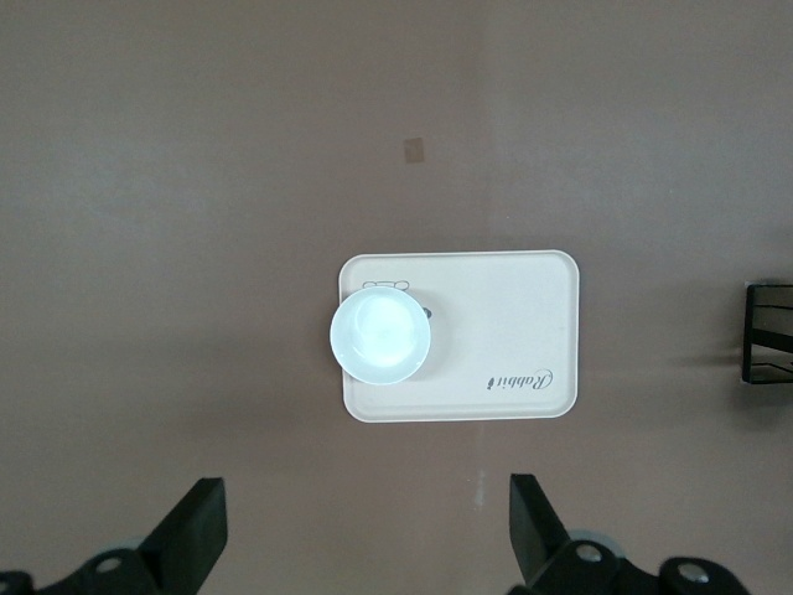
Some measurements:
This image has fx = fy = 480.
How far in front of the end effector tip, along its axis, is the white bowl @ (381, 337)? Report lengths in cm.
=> 44.5 cm
